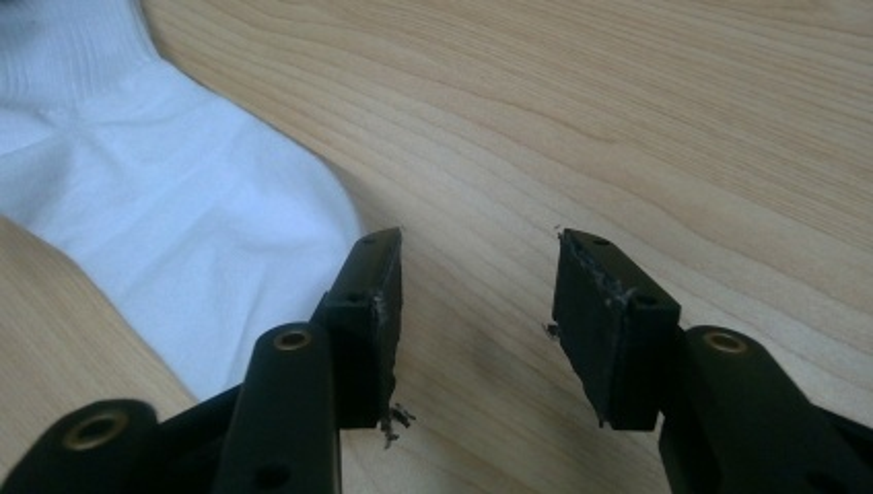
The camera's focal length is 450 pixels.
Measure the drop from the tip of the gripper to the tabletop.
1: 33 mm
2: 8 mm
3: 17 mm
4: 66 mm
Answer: 1
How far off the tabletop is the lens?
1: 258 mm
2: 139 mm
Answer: 2
